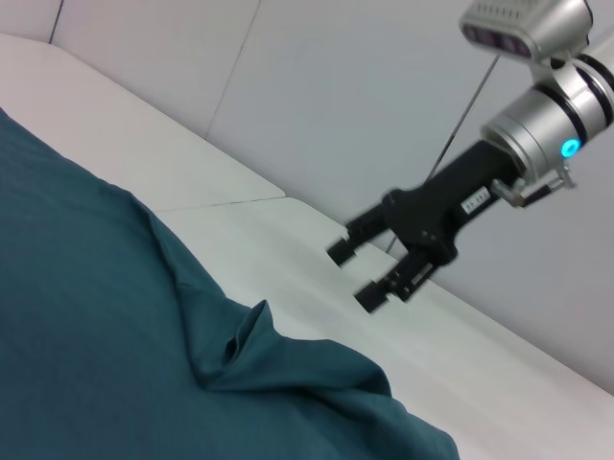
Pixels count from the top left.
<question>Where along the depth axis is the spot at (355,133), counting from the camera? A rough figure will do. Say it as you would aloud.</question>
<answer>nine hundred twenty-two millimetres</answer>
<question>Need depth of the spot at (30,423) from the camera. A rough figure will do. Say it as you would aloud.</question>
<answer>three hundred twenty-six millimetres</answer>
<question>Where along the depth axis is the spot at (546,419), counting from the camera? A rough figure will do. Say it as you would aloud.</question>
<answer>six hundred thirty-three millimetres</answer>
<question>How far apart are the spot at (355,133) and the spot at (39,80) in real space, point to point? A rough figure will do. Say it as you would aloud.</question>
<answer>four hundred ninety-seven millimetres</answer>
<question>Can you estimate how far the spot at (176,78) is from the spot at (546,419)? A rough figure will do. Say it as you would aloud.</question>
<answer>eight hundred ten millimetres</answer>
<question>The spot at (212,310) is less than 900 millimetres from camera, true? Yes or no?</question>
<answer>yes</answer>
